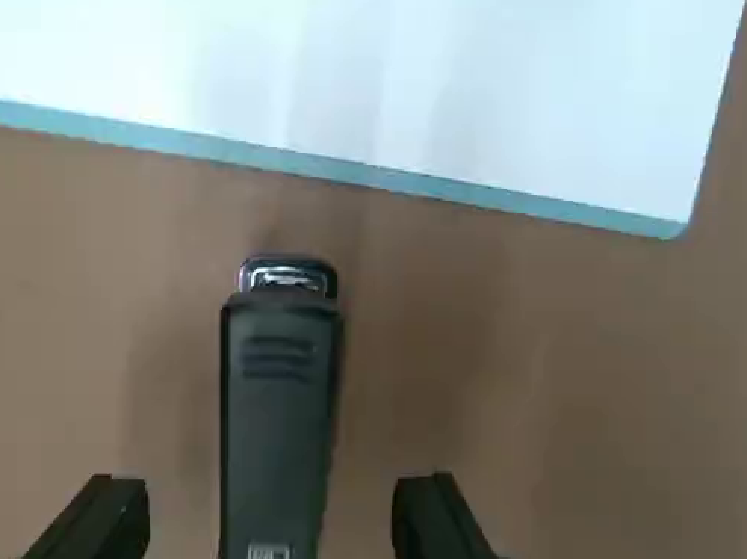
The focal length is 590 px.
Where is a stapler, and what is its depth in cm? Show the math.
Location: (280, 450)
Opposite edges: (222, 432), (335, 434)
Size in the image = √((335 - 222)² + (434 - 432)²) = 113 px
True size ≈ 3.6 cm
Distance = focal length × true size / size in the image = 590 × 3.6 / 113 = 18.8 cm
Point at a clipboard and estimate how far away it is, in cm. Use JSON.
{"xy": [337, 71], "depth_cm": 22.3}
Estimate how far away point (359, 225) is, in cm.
23.3
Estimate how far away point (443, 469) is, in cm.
24.9
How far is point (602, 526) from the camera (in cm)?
25.5
